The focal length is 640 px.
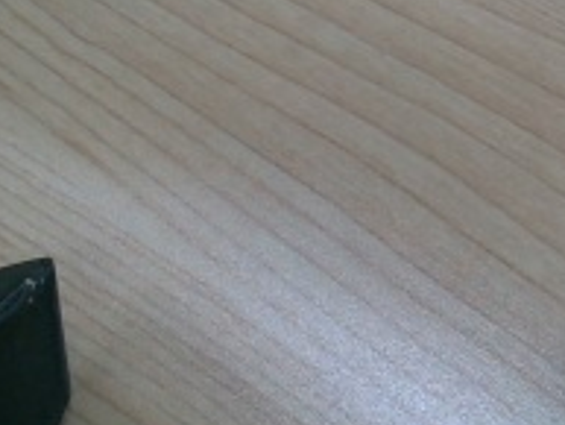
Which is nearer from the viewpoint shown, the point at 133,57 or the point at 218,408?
the point at 218,408

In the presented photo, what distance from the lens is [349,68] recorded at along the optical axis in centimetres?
12.8

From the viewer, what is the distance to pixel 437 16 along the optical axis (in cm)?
13.5

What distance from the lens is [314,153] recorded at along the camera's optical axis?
118mm

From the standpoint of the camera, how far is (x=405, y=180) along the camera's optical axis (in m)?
0.12

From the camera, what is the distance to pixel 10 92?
129mm

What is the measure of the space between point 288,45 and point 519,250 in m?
0.06

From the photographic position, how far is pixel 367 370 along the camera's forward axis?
0.10 metres

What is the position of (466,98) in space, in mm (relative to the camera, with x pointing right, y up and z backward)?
(36, 22, -124)

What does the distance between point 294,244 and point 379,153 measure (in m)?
0.02

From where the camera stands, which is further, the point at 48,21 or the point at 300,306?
the point at 48,21

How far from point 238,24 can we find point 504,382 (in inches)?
3.46

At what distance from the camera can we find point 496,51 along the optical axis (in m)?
0.13

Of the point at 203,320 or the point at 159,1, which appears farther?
the point at 159,1

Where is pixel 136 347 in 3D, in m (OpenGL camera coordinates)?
(-0.023, -0.022, -0.102)

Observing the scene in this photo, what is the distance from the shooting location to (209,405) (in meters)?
0.10

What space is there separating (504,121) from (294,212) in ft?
0.15

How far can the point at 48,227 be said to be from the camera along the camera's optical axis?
113 mm

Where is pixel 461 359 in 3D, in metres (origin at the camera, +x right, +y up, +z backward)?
(0.028, -0.023, -0.098)

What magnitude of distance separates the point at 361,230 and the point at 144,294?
0.125 feet

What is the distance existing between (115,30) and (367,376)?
0.289 ft
